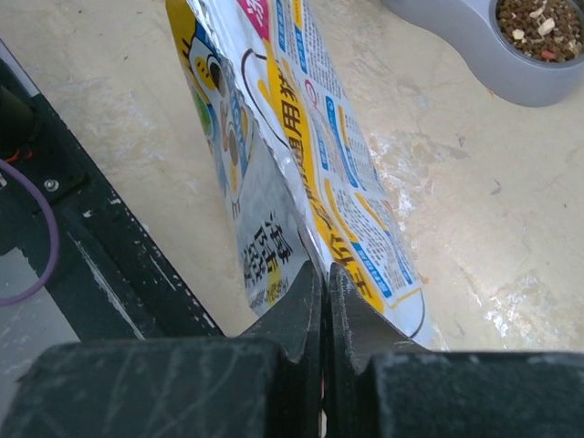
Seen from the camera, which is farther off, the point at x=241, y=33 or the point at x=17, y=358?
the point at x=17, y=358

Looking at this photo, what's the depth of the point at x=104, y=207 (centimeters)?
approx. 45.5 cm

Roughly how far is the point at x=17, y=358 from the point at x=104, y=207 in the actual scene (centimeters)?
approx. 16.8 cm

